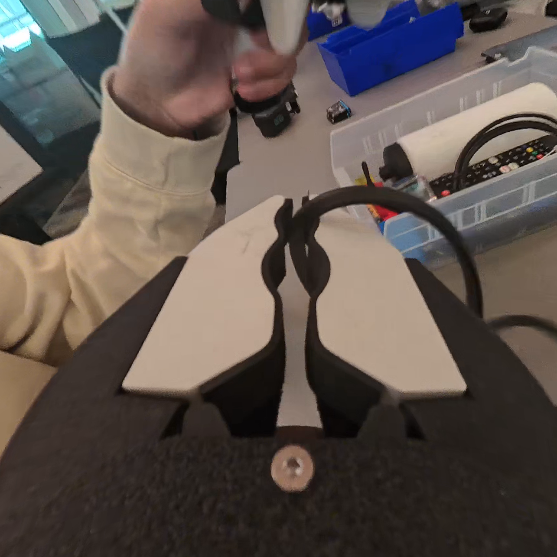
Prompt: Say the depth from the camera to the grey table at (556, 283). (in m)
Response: 0.312

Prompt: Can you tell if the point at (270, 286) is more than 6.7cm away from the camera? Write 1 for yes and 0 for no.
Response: 1

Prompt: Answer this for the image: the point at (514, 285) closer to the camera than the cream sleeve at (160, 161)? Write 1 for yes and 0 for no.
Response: 0

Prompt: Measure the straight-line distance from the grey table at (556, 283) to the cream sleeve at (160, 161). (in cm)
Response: 36.3

